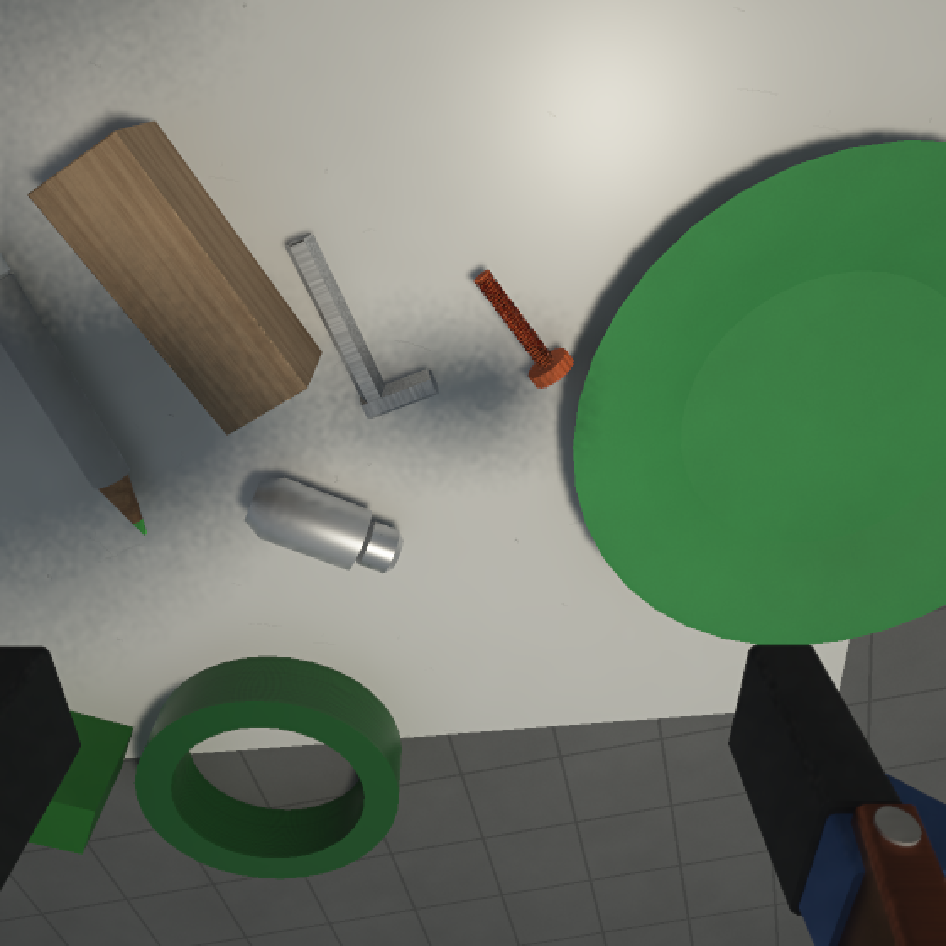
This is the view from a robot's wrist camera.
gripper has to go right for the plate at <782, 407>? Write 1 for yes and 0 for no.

1

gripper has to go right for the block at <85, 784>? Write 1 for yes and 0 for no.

0

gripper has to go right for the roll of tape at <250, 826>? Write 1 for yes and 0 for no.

0

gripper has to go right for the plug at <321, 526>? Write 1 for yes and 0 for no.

0

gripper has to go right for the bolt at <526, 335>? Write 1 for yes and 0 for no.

1

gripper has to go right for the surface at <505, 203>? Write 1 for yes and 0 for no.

1

